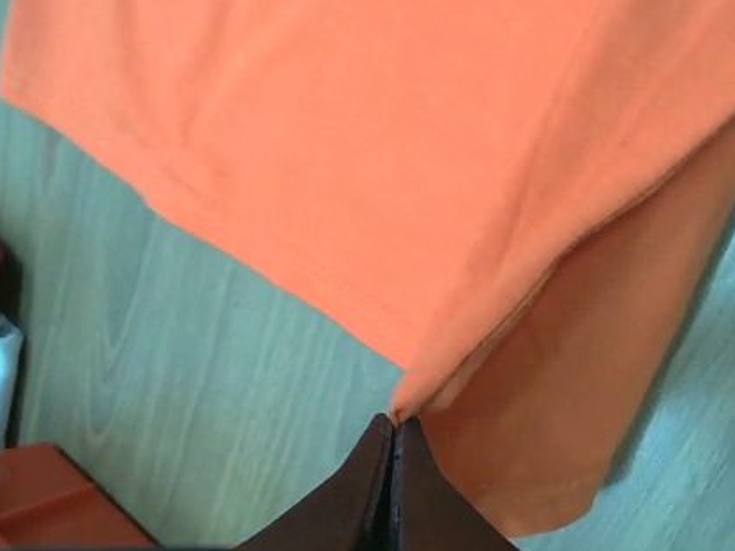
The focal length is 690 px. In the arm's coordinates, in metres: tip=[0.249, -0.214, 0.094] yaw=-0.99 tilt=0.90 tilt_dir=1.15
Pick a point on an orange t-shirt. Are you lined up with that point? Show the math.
Orange t-shirt: at (477, 133)
Spot straight below the gripper: (512, 385)
Gap right in the image ≈ -0.024 m
Gap up in the image ≈ 0.073 m
Image right, in the arm's axes = (cos(yaw), sin(yaw)) = (cos(-0.99), sin(-0.99)) = (0.549, -0.836)
Image up, in the arm's axes = (-sin(yaw), cos(yaw)) = (0.836, 0.549)
Move = gap right × image right + gap up × image up = -0.024 × (0.549, -0.836) + 0.073 × (0.836, 0.549) = (0.048, 0.060) m
Goal = tip + move = (0.249, -0.214) + (0.048, 0.060) = (0.297, -0.154) m
Length of the move = √(0.048² + 0.060²) = 0.077 m
Lined up (within 0.02 m)? 0.077 ≥ 0.02, so no
